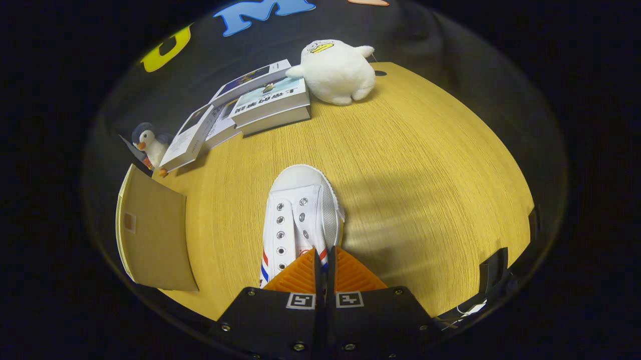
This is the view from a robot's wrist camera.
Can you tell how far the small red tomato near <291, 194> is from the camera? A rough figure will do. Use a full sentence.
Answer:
There isn't a small red tomato in this view.
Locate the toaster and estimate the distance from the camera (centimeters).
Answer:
No toaster in view, so I can't say.
Looking at this photo, what's the depth of the desk near <425, 165>? A rough figure will do. Use a full sentence.
Answer:
The distance from the camera to the desk near <425, 165> is 21 centimetres.
